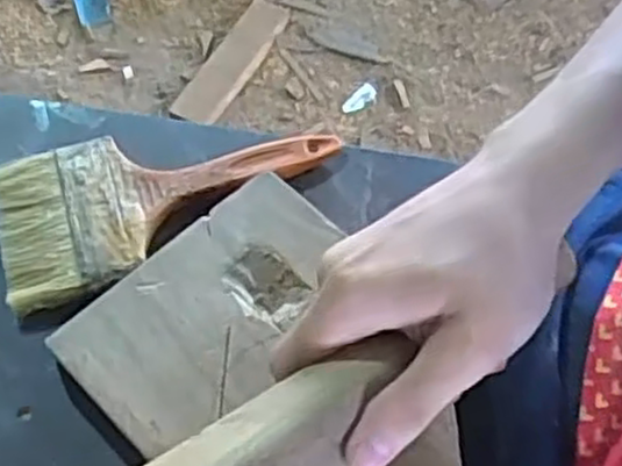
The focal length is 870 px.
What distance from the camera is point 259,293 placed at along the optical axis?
427mm

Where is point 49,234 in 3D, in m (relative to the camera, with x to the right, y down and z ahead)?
(-0.139, 0.000, 0.450)

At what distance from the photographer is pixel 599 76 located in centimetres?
36.3

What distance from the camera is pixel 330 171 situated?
483 mm

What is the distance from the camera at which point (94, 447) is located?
408 millimetres

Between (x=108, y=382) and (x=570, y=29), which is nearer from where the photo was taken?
(x=108, y=382)

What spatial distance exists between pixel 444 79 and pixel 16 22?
0.791m

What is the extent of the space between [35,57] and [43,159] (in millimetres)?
1136

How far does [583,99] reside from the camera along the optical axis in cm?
36.1

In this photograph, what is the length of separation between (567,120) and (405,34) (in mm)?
1220

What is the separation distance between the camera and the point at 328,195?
478 mm

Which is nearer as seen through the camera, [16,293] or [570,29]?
[16,293]

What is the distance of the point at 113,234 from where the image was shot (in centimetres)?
44.9

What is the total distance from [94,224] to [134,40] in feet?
3.839

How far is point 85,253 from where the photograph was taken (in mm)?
444

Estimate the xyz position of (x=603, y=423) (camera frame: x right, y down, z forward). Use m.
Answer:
(0.142, 0.092, 0.440)

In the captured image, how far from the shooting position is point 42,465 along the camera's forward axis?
1.329 ft

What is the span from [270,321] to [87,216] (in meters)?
0.116

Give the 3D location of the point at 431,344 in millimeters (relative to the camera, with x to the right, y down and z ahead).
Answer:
(44, 41, 331)

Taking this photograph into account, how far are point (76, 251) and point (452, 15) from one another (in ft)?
4.057
